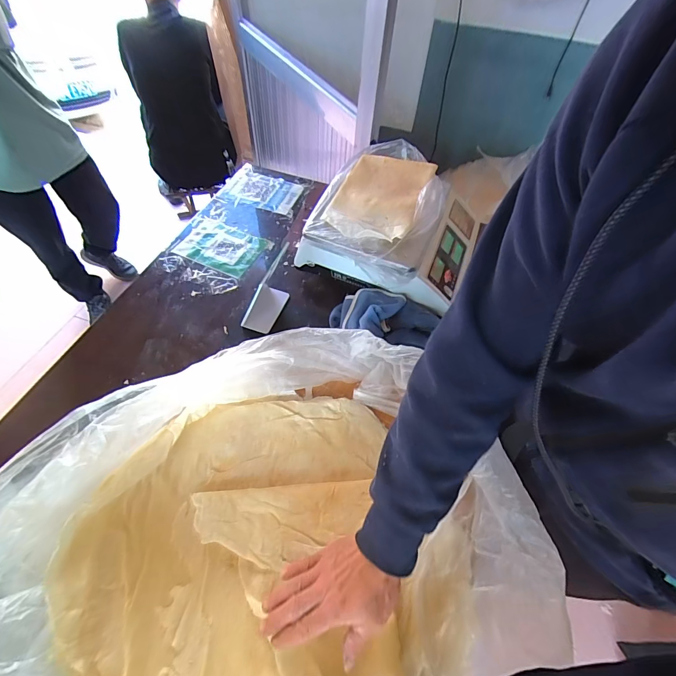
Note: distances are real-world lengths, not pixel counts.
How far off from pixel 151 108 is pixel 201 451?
135.7 cm

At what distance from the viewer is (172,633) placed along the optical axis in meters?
0.422

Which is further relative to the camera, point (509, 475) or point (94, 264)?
point (94, 264)

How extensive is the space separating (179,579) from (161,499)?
10.1cm

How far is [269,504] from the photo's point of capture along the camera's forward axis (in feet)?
1.647

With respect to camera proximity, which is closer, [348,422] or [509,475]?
[509,475]

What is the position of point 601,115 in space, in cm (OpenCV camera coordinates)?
(13.8, -11.6, 18.9)

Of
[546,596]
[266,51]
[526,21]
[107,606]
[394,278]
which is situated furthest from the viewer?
[266,51]

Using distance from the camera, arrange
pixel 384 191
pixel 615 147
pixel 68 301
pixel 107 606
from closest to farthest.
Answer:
pixel 615 147
pixel 107 606
pixel 384 191
pixel 68 301

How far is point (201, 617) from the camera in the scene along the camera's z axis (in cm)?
43.3

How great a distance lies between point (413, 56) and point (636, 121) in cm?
127.6

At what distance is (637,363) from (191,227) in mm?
851

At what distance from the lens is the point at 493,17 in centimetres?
103.2

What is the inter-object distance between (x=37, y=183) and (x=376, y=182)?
102.2 centimetres

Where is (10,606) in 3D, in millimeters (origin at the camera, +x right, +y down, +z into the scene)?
(-339, 278, 373)

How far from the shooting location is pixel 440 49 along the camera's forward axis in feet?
3.941

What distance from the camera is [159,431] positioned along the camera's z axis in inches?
20.96

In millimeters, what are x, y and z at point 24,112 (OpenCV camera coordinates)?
(-831, -597, 954)

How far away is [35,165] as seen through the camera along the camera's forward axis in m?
1.046

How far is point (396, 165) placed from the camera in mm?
798

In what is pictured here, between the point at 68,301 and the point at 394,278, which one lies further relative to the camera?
the point at 68,301

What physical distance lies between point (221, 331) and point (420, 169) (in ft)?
1.796

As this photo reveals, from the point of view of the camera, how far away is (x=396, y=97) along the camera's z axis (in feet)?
4.065
